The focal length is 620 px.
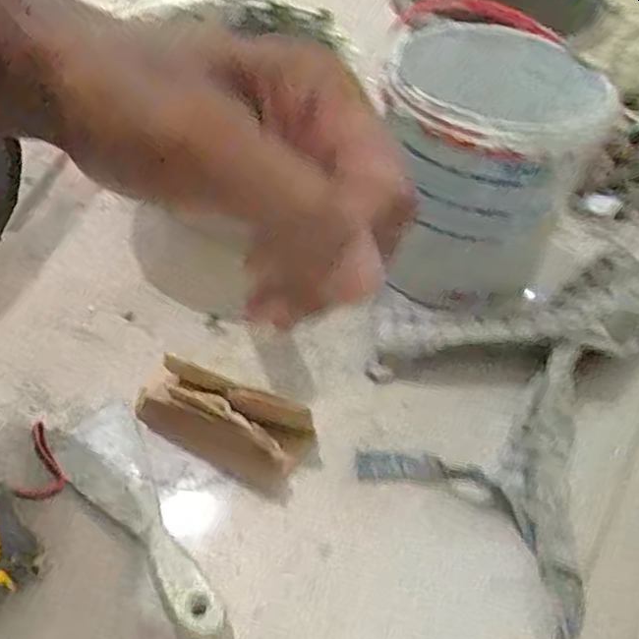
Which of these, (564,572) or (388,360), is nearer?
(564,572)

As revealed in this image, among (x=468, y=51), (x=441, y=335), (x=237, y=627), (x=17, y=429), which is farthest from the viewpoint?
(x=468, y=51)

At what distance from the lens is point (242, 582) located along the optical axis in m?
0.420

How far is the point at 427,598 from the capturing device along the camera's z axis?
1.366ft

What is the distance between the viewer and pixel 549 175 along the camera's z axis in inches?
19.33

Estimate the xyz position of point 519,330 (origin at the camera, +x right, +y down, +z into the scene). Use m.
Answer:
(0.171, 0.010, 0.527)

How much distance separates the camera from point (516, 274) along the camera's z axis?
56.2 cm

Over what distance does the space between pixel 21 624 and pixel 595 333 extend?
47.7 centimetres

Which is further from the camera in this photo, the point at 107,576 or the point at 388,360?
the point at 388,360

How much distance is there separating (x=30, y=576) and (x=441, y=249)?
40.8cm

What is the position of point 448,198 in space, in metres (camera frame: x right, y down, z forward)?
(0.108, -0.101, 0.517)

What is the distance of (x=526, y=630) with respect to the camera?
0.400 metres

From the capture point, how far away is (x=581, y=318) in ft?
1.708

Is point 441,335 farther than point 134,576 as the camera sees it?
Yes

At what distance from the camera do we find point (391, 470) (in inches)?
18.75

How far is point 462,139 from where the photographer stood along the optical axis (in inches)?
18.96

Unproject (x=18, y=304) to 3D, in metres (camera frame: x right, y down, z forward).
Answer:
(-0.283, -0.014, 0.582)

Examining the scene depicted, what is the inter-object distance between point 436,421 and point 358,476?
8.0 cm

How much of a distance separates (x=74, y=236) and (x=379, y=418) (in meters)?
0.369

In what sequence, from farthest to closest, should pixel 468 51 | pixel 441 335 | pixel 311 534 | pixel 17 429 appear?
1. pixel 468 51
2. pixel 441 335
3. pixel 17 429
4. pixel 311 534

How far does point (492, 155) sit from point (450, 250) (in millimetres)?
97

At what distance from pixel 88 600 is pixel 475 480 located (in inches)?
11.09

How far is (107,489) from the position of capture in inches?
17.98
